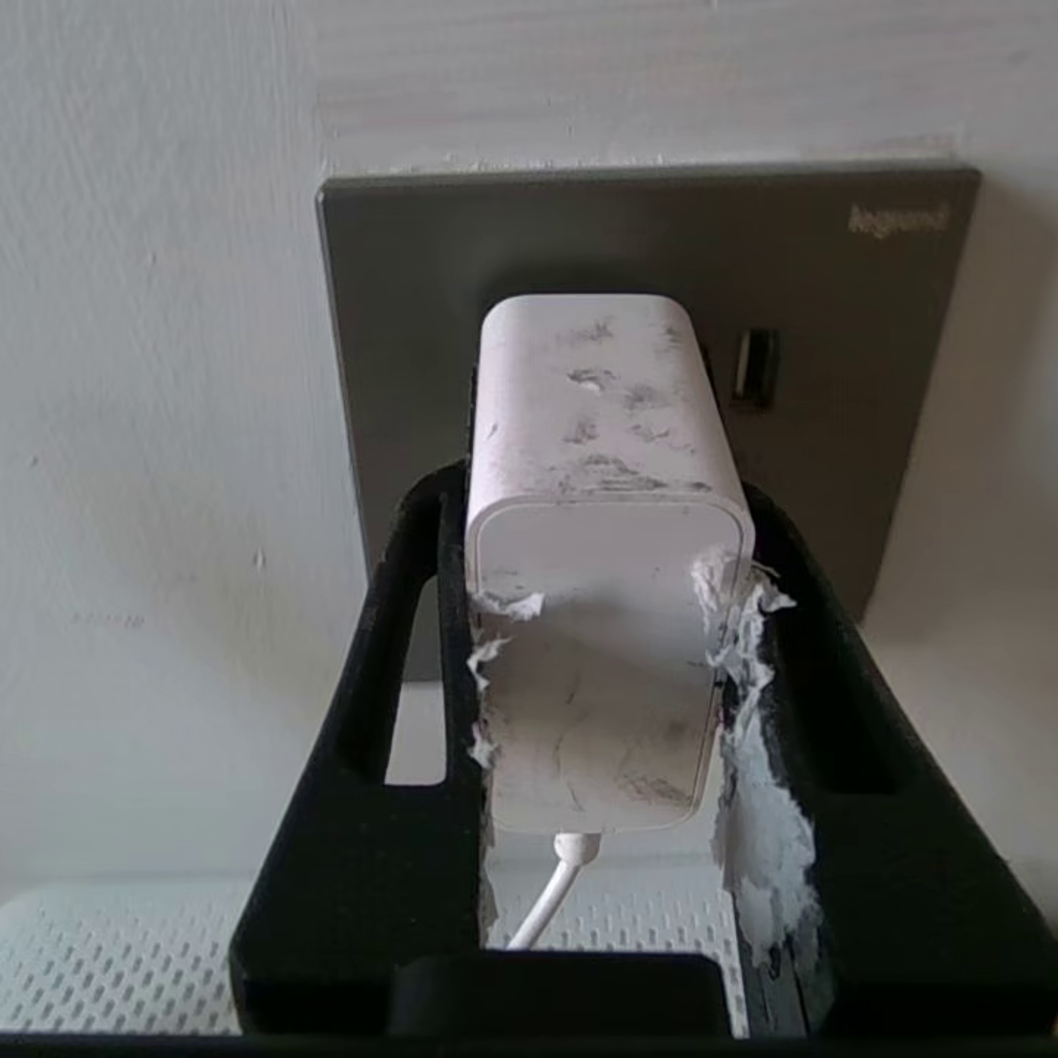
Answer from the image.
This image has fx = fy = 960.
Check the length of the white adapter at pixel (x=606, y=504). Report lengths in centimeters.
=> I'd guess 6.9cm.
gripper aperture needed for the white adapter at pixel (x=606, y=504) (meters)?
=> I'd say 0.029m.
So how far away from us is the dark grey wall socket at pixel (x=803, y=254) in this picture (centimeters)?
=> It's about 13.2cm away.
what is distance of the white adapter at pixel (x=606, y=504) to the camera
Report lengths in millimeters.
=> Estimated at 97mm.
